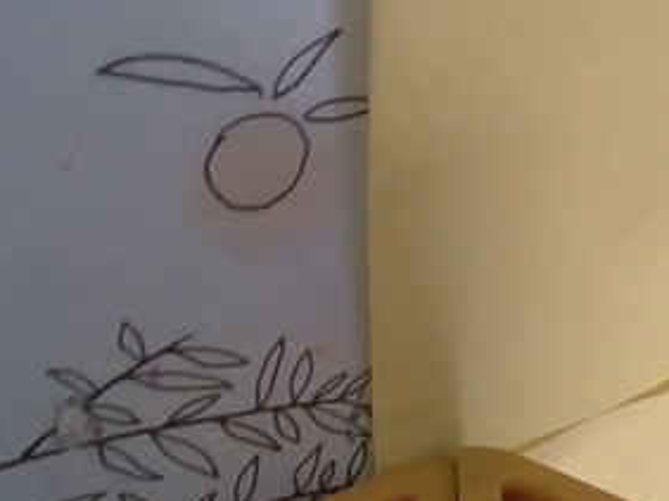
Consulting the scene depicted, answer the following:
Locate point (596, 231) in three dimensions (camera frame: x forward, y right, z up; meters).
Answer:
(0.092, 0.026, 0.002)

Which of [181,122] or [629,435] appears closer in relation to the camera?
[181,122]

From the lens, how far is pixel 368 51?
74mm

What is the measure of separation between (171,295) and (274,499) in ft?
0.077

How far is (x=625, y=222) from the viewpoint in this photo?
0.093 metres

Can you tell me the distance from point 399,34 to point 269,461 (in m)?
0.039

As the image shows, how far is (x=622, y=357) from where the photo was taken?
3.95 inches

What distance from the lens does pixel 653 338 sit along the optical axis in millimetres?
101

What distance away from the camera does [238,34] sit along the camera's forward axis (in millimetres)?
70

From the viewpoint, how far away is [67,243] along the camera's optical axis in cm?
7.1

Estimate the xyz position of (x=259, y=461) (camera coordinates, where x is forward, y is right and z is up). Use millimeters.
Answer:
(85, -6, -18)

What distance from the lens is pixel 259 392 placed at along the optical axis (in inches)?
3.25

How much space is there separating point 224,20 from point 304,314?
0.026 m

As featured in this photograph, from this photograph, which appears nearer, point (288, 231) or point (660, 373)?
point (288, 231)

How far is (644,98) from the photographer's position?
0.288ft

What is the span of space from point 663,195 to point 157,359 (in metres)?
0.052

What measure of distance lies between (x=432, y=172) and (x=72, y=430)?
0.036m

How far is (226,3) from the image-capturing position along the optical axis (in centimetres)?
6.8

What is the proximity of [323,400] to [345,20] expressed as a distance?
0.111 ft

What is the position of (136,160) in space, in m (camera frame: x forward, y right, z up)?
(0.070, -0.014, 0.007)
